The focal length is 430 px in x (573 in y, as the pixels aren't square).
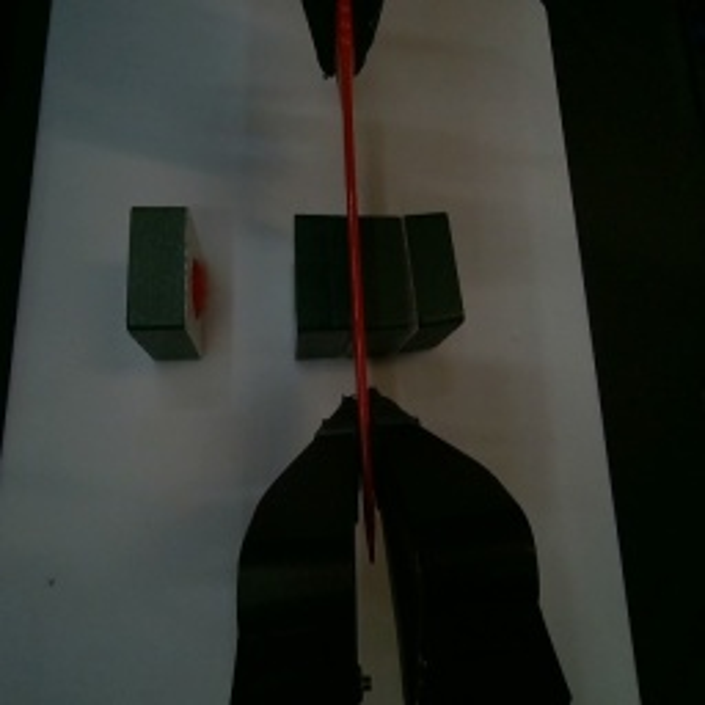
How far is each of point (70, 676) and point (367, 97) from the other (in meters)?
0.227

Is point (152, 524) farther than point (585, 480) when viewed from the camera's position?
No

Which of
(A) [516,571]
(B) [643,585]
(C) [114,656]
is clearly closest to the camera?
(A) [516,571]

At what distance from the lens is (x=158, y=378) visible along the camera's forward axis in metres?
0.177

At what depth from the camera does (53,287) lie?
17.7 cm

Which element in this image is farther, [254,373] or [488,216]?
[488,216]

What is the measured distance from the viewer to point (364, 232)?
165 mm

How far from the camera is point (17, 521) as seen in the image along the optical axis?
0.161m

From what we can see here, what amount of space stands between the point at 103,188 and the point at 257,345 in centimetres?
8.7

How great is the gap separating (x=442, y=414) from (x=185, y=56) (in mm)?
177

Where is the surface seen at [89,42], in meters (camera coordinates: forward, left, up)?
(0.198, 0.124, 0.112)

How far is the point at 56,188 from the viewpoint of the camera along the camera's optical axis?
0.185 metres

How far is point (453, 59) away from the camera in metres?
0.227

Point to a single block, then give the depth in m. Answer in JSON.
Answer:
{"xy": [172, 282], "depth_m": 0.149}

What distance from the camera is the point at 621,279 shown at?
21.6 cm

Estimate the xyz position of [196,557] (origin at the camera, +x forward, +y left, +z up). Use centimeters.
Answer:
(16.8, 6.2, -5.9)

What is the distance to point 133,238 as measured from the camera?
0.489 feet

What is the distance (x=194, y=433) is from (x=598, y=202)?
8.66 inches
